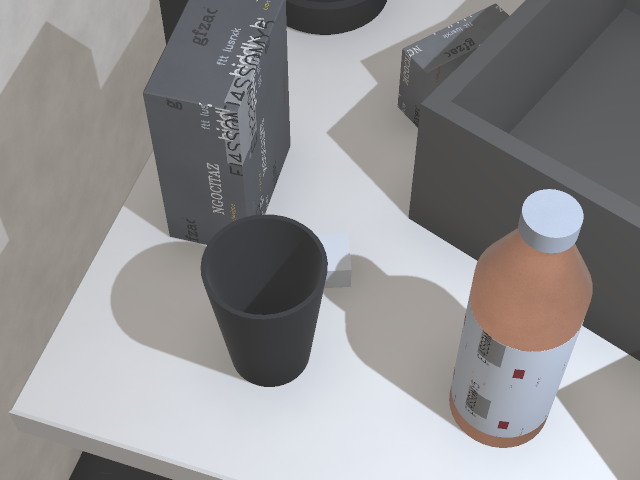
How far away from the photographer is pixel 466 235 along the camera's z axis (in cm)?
75.4

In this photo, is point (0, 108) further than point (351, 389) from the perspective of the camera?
Yes

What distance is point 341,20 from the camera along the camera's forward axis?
0.881 metres

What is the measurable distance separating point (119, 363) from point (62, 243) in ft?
1.513

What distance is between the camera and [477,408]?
25.81 inches

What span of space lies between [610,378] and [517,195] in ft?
0.448

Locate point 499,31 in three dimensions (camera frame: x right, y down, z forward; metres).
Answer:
(0.119, -0.138, 0.728)

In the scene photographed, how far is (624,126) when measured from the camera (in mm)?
835

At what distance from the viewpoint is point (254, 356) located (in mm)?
667

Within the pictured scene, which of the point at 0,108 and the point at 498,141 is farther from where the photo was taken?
the point at 0,108

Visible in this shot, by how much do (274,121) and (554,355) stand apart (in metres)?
0.266

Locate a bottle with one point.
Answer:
(521, 324)

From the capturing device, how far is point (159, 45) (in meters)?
1.271

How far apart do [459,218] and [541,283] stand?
19.5cm

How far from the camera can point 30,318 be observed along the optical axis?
112.2 centimetres

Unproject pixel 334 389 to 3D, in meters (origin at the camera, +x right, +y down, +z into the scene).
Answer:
(0.009, 0.096, 0.707)

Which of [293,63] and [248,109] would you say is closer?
[248,109]

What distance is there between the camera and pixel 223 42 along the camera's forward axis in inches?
26.82
